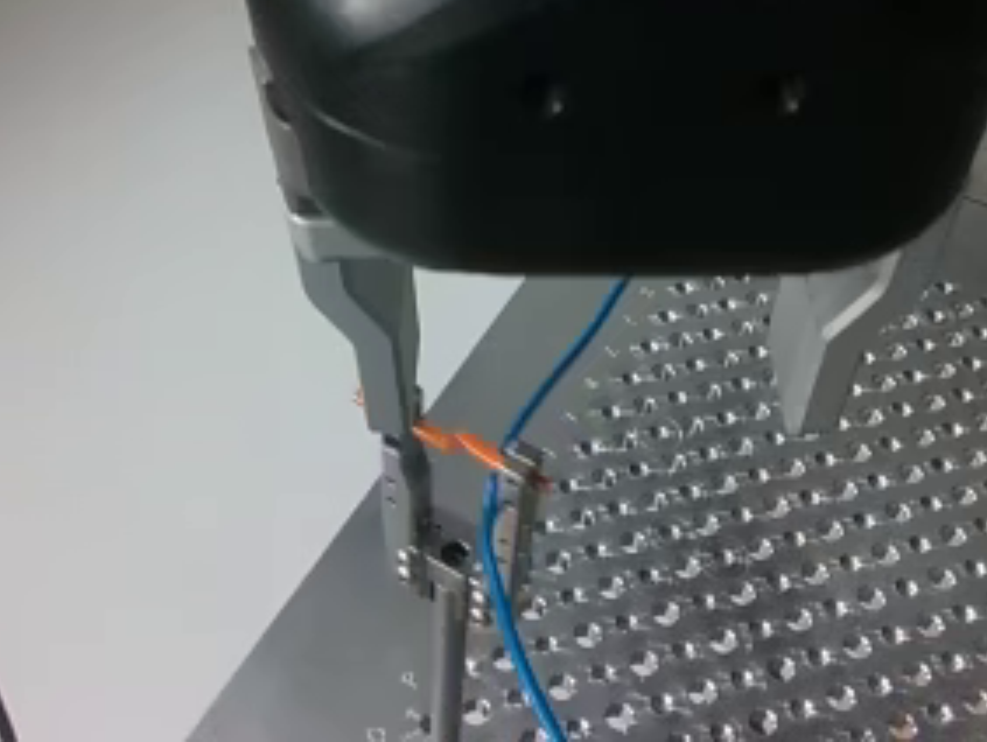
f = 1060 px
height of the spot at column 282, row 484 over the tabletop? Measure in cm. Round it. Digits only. 0
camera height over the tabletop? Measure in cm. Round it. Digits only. 32
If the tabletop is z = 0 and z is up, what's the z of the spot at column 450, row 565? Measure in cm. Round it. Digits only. 13
